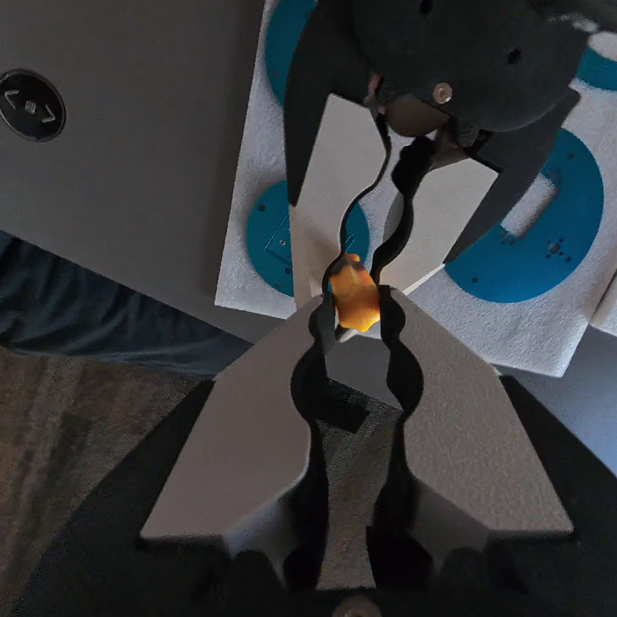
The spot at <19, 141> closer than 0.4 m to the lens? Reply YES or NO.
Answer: YES
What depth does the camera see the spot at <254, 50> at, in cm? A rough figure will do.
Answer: 25
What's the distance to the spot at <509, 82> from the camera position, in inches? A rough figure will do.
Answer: 5
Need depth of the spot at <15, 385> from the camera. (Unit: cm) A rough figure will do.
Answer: 112
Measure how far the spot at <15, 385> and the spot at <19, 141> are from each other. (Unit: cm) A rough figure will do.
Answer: 105
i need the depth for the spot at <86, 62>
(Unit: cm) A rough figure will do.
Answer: 26
